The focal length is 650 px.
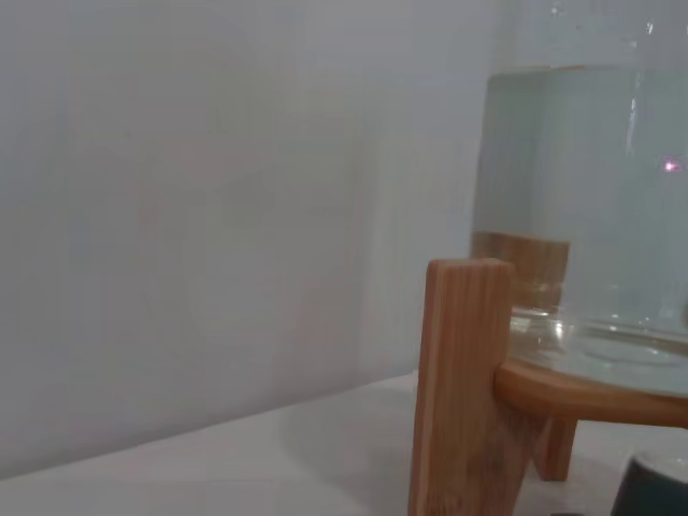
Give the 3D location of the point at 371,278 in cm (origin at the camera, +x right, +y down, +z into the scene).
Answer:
(2.7, 1.4, 51.8)

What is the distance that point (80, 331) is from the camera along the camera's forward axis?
366 millimetres

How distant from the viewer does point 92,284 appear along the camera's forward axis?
363mm

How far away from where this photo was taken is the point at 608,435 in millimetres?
479

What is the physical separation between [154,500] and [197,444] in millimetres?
60

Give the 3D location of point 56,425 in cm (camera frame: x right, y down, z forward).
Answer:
(-15.8, 9.3, 37.4)

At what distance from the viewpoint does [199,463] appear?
1.263 ft

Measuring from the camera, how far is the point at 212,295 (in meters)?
0.415

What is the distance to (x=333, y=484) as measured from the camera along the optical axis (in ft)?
1.225

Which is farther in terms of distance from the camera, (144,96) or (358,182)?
(358,182)

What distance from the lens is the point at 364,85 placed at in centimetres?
47.0

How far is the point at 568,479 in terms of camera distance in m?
0.408

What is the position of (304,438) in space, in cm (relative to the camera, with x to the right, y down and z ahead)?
(-2.1, 11.5, 42.6)

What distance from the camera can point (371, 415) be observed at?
470mm

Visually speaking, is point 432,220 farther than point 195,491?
Yes

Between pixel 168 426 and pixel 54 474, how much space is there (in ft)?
0.245

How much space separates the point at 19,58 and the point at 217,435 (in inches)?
9.66

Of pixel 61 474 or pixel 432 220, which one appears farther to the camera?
pixel 432 220

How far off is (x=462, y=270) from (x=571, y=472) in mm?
244

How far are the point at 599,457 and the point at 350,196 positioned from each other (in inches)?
9.71

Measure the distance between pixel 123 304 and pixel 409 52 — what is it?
280 mm
